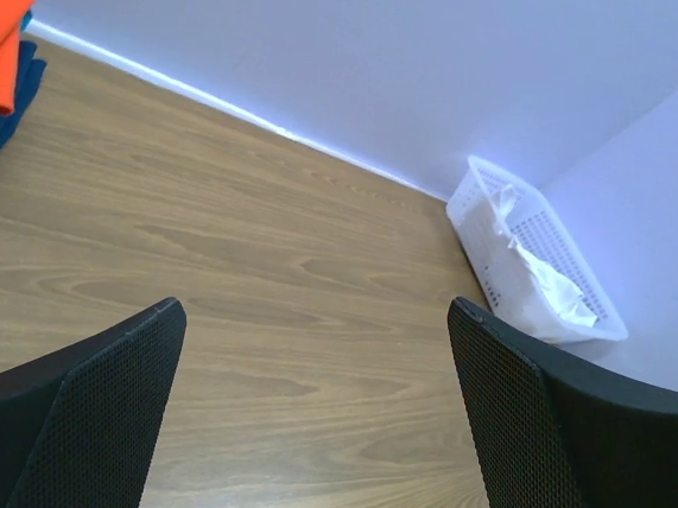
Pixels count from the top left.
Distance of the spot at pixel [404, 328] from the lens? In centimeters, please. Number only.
59.5
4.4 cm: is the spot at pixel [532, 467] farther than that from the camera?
Yes.
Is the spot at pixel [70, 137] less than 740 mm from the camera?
Yes.
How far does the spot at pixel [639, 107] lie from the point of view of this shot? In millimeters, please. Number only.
827
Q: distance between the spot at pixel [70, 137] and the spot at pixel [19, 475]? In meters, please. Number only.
0.454
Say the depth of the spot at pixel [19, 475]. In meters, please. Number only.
0.073
